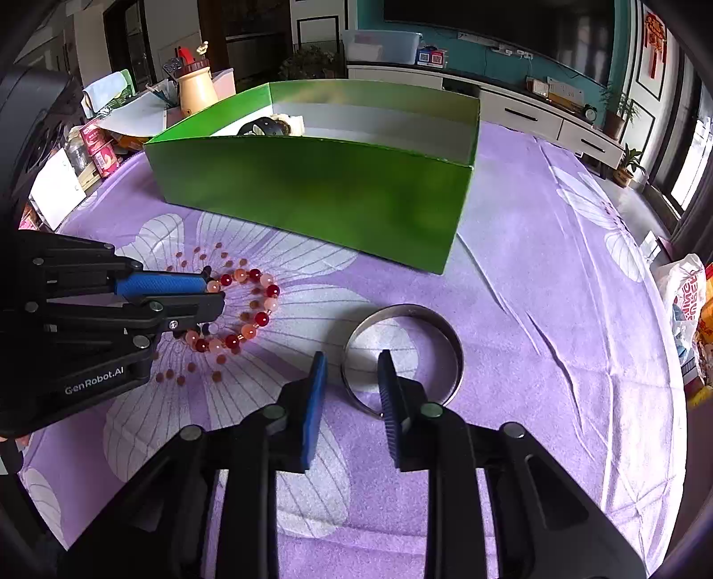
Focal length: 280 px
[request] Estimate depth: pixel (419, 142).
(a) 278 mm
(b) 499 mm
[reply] a
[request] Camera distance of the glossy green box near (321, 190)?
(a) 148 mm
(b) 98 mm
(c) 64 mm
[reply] a
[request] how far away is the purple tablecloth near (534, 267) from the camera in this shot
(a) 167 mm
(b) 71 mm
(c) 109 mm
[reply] a
